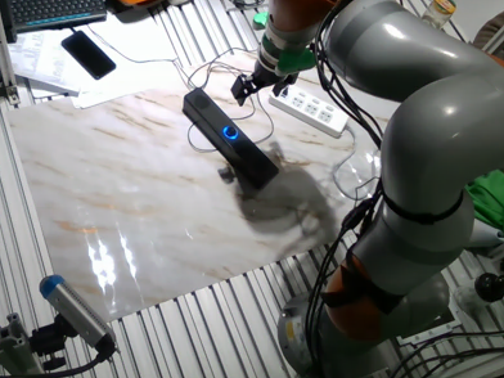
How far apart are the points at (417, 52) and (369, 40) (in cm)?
6.6
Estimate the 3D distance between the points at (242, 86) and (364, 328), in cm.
54.5
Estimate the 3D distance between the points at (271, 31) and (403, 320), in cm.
55.6
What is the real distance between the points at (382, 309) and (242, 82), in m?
0.540
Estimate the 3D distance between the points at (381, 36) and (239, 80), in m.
0.442
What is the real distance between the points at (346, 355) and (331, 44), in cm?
62.0
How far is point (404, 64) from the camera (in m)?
0.820
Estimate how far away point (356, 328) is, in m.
0.962
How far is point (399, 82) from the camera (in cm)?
83.7
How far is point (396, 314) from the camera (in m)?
0.936
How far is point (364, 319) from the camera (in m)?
0.947
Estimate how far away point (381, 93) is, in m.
0.863
